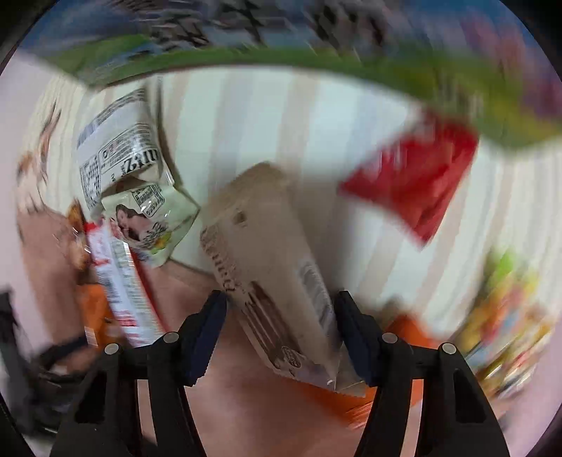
camera to the point at <288, 259> distance pls
No need to be exact.
3 inches

Depth estimate for the point at <156, 180>, please. No need to be exact.
4 inches

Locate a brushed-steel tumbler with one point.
not in this picture

How far off is the beige wafer packet from whoever took this picture? No need to be exact.
3 inches

